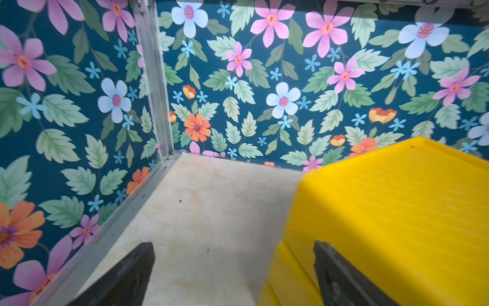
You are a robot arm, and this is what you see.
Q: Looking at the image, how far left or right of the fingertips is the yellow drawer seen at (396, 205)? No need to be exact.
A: 0.10 metres right
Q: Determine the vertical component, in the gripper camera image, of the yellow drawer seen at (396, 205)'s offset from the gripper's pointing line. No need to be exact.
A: 0.01 metres up
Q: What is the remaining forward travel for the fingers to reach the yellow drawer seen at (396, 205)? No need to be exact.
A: 0.02 metres
